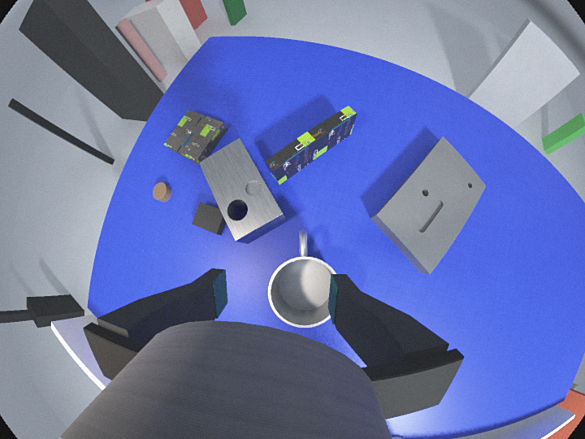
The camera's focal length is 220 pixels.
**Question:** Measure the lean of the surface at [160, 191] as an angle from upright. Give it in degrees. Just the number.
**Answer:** 89

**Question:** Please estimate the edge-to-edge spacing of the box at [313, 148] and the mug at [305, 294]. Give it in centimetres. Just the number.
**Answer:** 9

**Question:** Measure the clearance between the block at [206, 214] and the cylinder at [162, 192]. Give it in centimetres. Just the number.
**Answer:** 8

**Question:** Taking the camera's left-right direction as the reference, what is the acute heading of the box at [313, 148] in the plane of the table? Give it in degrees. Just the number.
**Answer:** 37

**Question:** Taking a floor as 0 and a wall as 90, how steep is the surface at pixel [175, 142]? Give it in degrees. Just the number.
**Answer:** 0

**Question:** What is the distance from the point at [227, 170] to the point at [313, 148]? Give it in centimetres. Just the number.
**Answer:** 13

